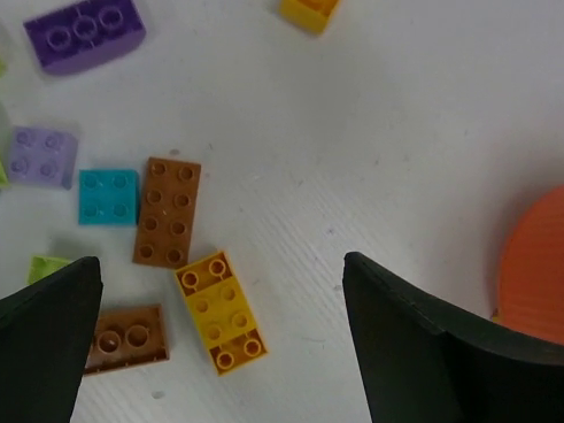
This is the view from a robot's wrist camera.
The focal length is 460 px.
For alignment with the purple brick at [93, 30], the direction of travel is left.
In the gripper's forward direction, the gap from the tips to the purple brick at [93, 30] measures 16.5 cm.
